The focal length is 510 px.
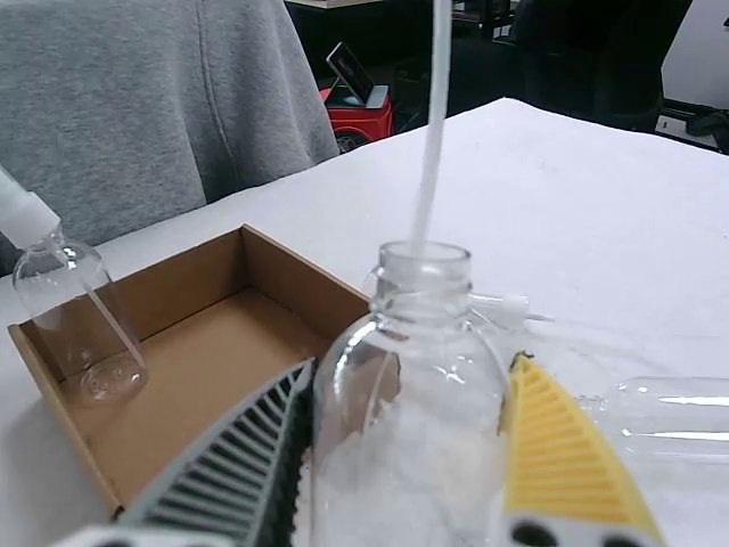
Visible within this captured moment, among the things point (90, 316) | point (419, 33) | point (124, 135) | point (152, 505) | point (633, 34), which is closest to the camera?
point (152, 505)

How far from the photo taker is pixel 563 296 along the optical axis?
0.37 m

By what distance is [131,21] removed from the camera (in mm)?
450

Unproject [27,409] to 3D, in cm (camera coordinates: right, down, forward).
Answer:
(-22.3, 8.9, 33.9)

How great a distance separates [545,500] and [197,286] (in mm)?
345

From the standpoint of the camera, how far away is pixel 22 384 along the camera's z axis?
35.9 centimetres

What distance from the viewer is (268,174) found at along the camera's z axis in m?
0.62

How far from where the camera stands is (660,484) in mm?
249

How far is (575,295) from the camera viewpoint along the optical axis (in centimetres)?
37.2

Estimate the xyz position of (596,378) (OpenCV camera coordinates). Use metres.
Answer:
(0.135, 0.062, 0.306)

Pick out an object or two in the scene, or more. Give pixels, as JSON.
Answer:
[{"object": "thin white dip tube", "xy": [432, 114]}, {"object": "uncapped clear bottle", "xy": [410, 377]}]

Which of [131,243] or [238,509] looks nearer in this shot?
[238,509]

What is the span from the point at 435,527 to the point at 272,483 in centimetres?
3.9

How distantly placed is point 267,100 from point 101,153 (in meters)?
0.18

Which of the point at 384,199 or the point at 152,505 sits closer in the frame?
the point at 152,505

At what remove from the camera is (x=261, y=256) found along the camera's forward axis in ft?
1.28

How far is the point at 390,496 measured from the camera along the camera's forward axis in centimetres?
10.7

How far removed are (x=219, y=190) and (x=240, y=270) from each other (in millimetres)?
229
